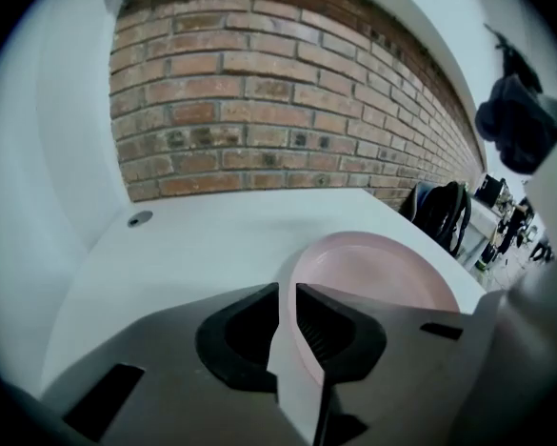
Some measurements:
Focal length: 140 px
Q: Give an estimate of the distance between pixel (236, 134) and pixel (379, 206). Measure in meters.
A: 0.469 m
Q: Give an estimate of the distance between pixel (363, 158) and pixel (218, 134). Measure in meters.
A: 0.482 m
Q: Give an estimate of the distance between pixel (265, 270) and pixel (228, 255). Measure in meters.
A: 0.064 m
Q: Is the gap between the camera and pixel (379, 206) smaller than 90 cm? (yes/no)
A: Yes
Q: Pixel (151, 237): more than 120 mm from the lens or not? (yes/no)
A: Yes
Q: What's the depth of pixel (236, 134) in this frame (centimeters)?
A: 31.5 cm
